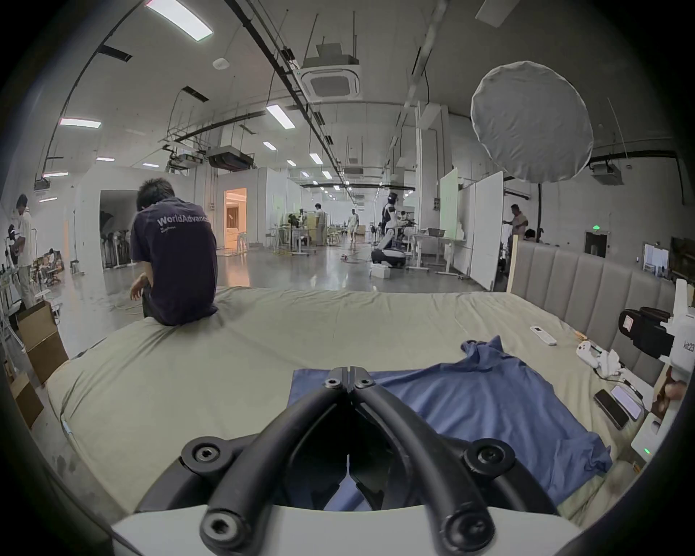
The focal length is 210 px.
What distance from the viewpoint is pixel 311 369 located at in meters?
0.478

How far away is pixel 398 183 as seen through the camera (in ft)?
21.829

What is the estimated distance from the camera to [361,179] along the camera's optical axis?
701.0 cm

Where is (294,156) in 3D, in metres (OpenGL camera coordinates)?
(-2.011, 4.624, -6.748)

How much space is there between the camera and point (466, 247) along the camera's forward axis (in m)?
3.594

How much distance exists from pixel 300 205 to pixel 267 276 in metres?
4.312

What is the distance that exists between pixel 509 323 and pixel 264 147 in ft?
27.524

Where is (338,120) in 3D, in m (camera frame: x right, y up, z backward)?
(-0.309, 5.380, -5.651)

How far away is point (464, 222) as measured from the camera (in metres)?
3.622

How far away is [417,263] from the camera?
4.323 m

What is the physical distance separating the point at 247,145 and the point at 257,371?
26.561 ft

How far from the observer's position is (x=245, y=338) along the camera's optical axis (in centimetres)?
59.9

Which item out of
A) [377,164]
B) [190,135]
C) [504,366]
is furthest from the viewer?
[377,164]

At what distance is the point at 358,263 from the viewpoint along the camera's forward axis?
4.622 metres

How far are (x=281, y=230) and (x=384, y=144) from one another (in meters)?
4.816

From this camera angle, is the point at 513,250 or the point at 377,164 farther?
the point at 377,164

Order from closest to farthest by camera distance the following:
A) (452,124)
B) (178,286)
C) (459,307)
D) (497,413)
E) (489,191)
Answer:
(497,413), (178,286), (459,307), (489,191), (452,124)

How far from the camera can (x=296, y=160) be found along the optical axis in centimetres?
686.3

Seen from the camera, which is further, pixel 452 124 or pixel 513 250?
pixel 452 124

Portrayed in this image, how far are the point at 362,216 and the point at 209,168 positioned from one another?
5902 millimetres

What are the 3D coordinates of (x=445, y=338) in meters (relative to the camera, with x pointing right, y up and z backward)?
(0.332, -0.203, -0.630)

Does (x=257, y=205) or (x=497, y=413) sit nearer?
(x=497, y=413)

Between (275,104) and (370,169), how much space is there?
4.573 meters
